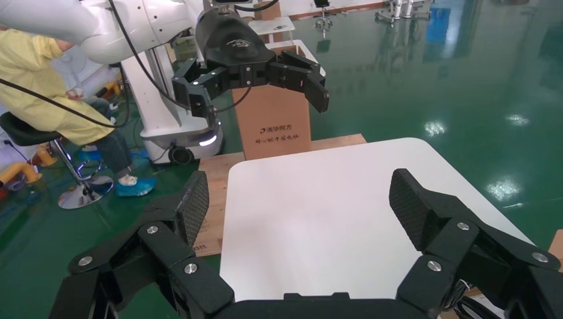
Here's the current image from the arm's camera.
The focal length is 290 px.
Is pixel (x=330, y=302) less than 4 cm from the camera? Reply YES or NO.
NO
